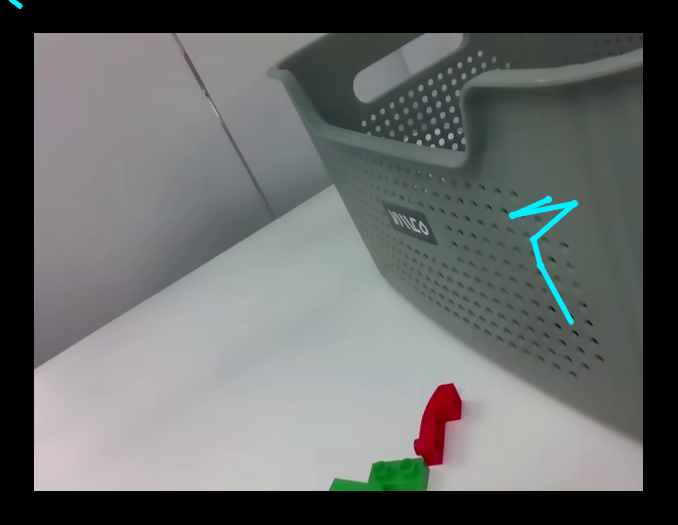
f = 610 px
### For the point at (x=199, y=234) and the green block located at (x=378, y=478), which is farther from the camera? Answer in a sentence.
Of the point at (x=199, y=234) and the green block located at (x=378, y=478), the one sitting further away is the point at (x=199, y=234).

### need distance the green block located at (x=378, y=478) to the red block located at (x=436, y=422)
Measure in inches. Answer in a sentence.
As the crow flies, the green block located at (x=378, y=478) to the red block located at (x=436, y=422) is 1.8 in.

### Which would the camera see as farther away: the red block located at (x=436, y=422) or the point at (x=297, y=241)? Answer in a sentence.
Of the red block located at (x=436, y=422) and the point at (x=297, y=241), the one with the larger depth is the point at (x=297, y=241).

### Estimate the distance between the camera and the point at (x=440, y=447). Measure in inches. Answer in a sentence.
Looking through the camera, the point at (x=440, y=447) is about 13.8 in away.

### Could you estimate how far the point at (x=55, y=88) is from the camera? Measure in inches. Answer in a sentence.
The picture puts the point at (x=55, y=88) at a depth of 28.6 in.

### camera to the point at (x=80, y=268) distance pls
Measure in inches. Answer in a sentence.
The distance from the camera to the point at (x=80, y=268) is 31.7 in.

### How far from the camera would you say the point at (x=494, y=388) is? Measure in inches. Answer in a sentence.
The camera depth at the point at (x=494, y=388) is 14.7 in.

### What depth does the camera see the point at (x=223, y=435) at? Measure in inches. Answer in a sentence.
The range from the camera to the point at (x=223, y=435) is 17.8 in.

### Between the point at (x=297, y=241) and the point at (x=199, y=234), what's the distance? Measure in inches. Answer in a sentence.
The direct distance between the point at (x=297, y=241) and the point at (x=199, y=234) works out to 7.9 in.

